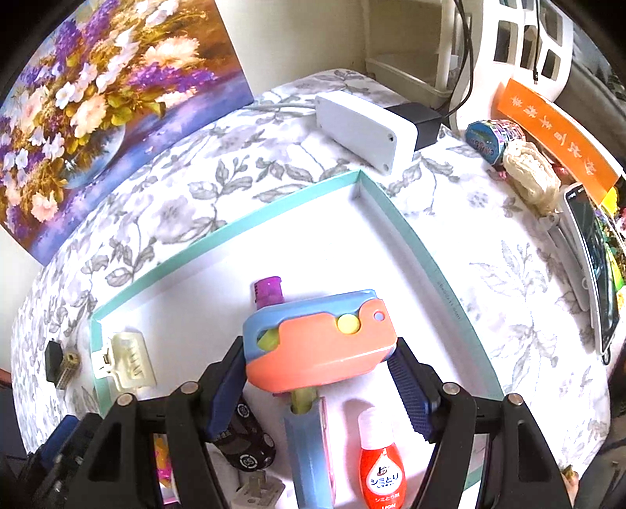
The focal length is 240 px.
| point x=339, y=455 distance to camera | 4.7 inches |
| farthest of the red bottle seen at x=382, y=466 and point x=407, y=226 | point x=407, y=226 |
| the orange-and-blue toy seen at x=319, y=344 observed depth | 3.8 inches |
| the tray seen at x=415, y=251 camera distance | 5.7 inches |
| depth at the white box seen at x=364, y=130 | 7.0 inches |
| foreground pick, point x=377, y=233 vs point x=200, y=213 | point x=377, y=233 |
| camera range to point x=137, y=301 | 6.8 inches |
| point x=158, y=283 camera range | 6.7 inches |
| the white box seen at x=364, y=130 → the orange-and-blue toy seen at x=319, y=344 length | 7.1 inches |
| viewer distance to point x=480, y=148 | 7.7 inches |
